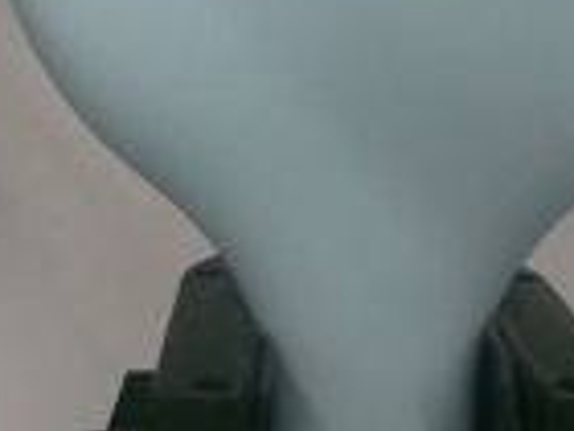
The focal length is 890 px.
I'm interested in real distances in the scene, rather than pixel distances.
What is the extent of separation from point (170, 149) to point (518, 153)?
33 millimetres

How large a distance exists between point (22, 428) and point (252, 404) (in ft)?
0.37

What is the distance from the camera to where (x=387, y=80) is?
0.08 metres

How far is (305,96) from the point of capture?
82 millimetres

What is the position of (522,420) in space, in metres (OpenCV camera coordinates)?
(0.021, 0.018, 0.077)

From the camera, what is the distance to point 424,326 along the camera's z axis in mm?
86

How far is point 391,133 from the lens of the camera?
0.272ft

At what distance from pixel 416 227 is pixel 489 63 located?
1.6cm

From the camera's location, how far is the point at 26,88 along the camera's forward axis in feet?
0.71

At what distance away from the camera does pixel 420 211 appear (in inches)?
3.35

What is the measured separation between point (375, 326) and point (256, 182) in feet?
0.06

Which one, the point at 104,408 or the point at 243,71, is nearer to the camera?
the point at 243,71

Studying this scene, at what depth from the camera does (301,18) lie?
8.0cm

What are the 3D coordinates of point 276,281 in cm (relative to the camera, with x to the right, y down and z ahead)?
(-0.1, 0.7, 8.8)

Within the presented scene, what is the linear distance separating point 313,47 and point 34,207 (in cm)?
13.4

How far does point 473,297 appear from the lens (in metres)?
0.09

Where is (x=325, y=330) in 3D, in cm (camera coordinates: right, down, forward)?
(0.4, 1.1, 8.7)

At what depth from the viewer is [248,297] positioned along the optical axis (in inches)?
3.57
